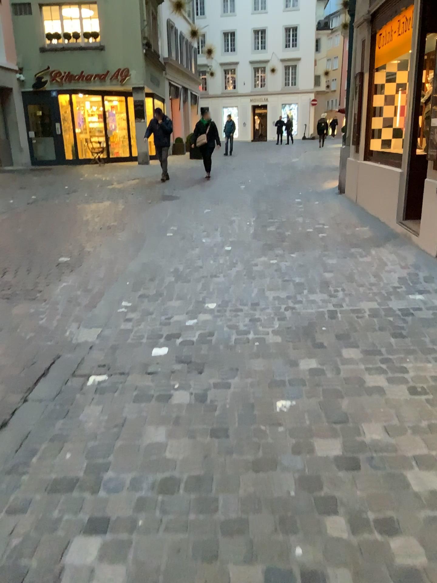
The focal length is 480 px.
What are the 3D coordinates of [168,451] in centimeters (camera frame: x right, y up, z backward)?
(-20, -69, -201)

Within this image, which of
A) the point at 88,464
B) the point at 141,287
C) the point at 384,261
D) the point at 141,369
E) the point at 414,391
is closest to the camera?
the point at 88,464

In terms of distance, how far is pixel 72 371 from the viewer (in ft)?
9.04

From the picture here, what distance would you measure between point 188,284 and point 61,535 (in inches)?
106

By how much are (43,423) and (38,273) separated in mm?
2584

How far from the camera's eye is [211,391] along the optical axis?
2453 millimetres

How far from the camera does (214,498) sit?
173 cm

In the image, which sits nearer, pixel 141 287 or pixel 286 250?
pixel 141 287

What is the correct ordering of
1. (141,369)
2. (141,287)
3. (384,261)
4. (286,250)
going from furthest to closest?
(286,250), (384,261), (141,287), (141,369)

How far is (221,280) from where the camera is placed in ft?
13.9

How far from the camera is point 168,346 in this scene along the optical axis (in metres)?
3.03

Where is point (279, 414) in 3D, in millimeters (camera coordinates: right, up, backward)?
(284, -589, -2203)

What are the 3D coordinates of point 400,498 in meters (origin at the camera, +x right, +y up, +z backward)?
(0.63, -0.74, -1.67)

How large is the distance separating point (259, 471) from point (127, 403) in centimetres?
82

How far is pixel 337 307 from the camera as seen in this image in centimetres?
344

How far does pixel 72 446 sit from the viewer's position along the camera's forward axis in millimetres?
2082

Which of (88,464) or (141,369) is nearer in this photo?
(88,464)

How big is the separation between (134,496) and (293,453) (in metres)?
0.64

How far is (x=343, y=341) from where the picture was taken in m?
2.90

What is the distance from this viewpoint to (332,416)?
2154 millimetres

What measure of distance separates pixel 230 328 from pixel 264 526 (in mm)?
1733

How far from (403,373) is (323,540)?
1.19 m

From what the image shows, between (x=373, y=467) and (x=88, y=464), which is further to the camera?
(x=88, y=464)
